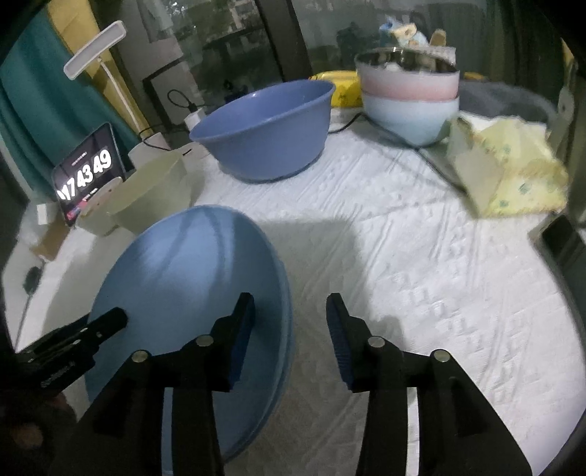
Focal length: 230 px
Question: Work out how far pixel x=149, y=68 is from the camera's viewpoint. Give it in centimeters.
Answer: 122.6cm, roughly.

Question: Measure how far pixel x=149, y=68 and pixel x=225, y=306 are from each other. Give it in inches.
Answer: 85.9in or so.

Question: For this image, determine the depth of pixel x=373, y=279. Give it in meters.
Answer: Roughly 0.138m from the viewpoint.

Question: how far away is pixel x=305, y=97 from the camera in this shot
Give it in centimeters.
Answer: The depth is 24.0cm.

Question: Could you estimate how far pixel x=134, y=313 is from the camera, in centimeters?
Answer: The depth is 15.6cm.

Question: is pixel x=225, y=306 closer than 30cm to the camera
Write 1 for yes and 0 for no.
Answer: 1

